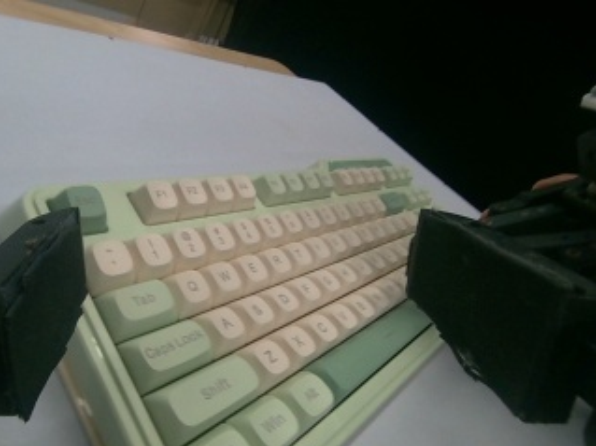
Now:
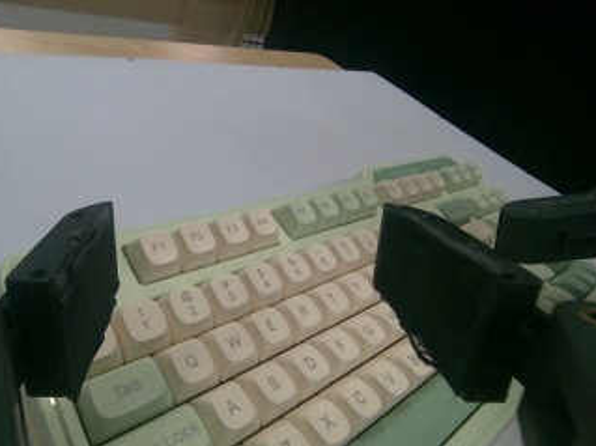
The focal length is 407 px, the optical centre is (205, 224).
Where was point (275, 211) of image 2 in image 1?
[253, 180]
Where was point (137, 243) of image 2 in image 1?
[142, 189]
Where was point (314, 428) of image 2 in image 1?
[289, 344]
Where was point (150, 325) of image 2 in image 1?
[158, 255]
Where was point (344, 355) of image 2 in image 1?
[310, 296]
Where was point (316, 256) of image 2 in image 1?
[286, 220]
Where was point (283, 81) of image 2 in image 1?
[248, 78]
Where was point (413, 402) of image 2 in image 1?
[361, 335]
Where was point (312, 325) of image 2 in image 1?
[285, 272]
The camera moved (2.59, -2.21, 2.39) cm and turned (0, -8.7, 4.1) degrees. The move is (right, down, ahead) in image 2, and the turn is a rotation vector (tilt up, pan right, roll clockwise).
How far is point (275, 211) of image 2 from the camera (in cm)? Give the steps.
In image 1: (253, 180)
Lens distortion: small
Without the rotation = (253, 180) rotated by (0, 8.7, -4.1) degrees = (314, 173)
Shift in x = 314 - 275 = 39 px
Pixels from centre = 314 - 205 = 109 px
Depth = (focal length · move right - pixels from centre · move ahead) / shift = (407 · 2.59 - 109 · 2.39) / 39 = (1054.13 - 260.51) / 39 = 793.62 / 39 = 20.3 cm
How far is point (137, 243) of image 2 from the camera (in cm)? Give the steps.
In image 1: (142, 189)
Lens distortion: small
Without the rotation = (142, 189) rotated by (0, 8.7, -4.1) degrees = (202, 192)
Shift in x = 202 - 137 = 65 px
Pixels from centre = 202 - 205 = -3 px
Depth = (focal length · move right - pixels from centre · move ahead) / shift = (407 · 2.59 - (-3) · 2.39) / 65 = (1054.13 - (-7.17)) / 65 = 1061.3 / 65 = 16.3 cm
